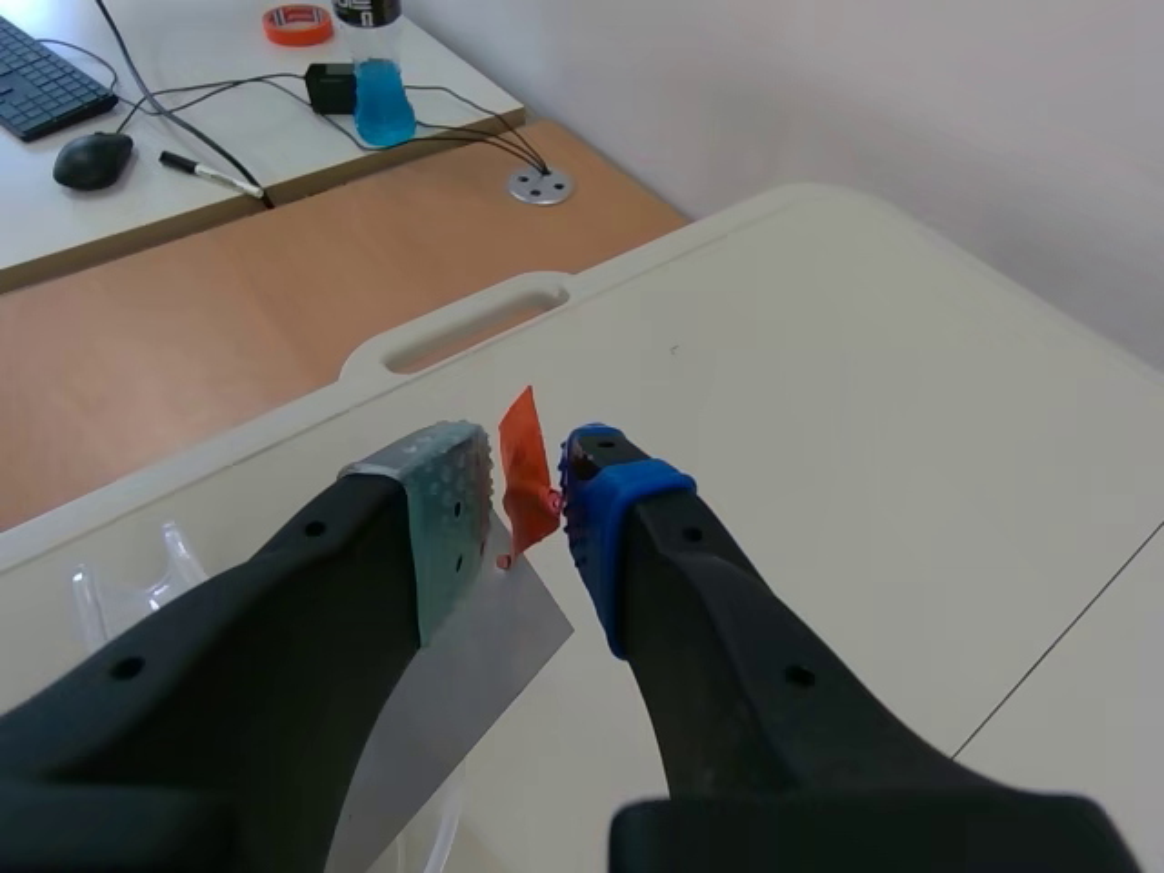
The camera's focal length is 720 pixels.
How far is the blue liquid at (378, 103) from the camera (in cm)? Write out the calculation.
True span ≈ 5.6 cm
Edges: (357, 103), (408, 103)
Span in pixels = 408 - 357 = 51 px
Depth = focal length · true span / span in pixels = 720 · 5.6 / 51 = 79.1 cm
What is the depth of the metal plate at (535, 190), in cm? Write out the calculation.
True span ≈ 7.4 cm
Edges: (508, 186), (573, 186)
Span in pixels = 573 - 508 = 65 px
Depth = focal length · true span / span in pixels = 720 · 7.4 / 65 = 82.0 cm
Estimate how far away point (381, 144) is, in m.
0.818
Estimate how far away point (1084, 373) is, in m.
0.357
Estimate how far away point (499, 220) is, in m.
0.758
